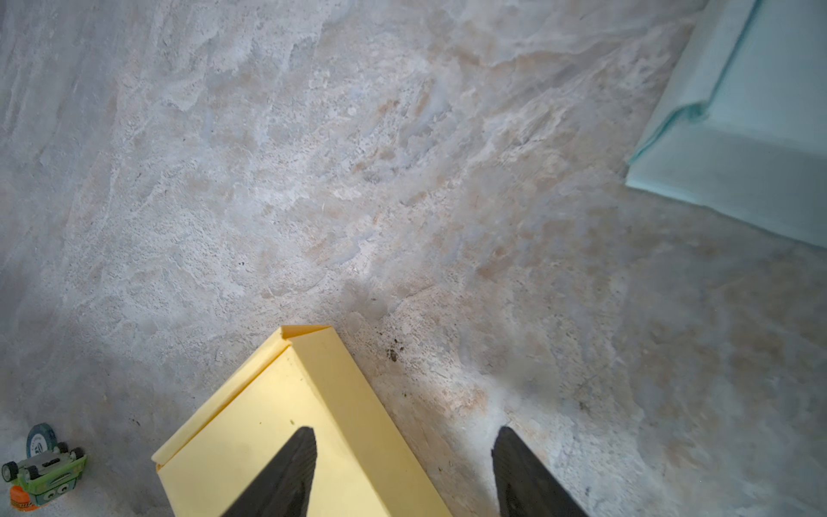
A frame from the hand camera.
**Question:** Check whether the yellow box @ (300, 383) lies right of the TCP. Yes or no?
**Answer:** No

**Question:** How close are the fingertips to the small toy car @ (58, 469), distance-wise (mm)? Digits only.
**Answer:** 299

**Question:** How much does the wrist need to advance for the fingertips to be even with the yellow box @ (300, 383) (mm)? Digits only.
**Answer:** 28

